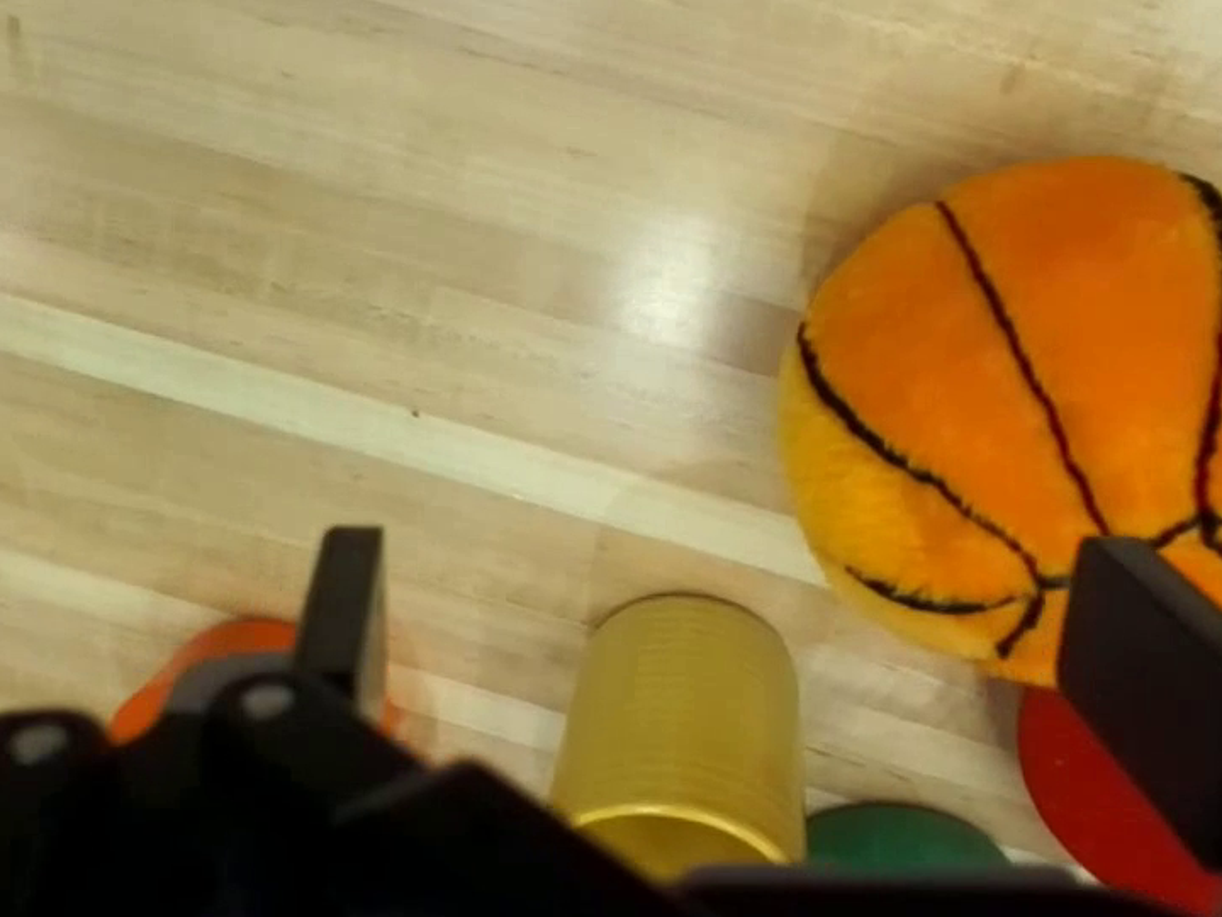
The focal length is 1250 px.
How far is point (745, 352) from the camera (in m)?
0.40
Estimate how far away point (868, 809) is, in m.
0.50
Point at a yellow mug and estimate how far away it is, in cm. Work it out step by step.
Pixel: (676, 775)
Opposite edges: (562, 743), (798, 730)
Apparent size = sqrt((798 - 562)**2 + (743 - 730)**2) = 236 px
True size ~ 8.0 cm
Depth = focal length * true size / apparent size = 1250 * 8.0 / 236 = 42.4 cm
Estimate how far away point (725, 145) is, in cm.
35.7
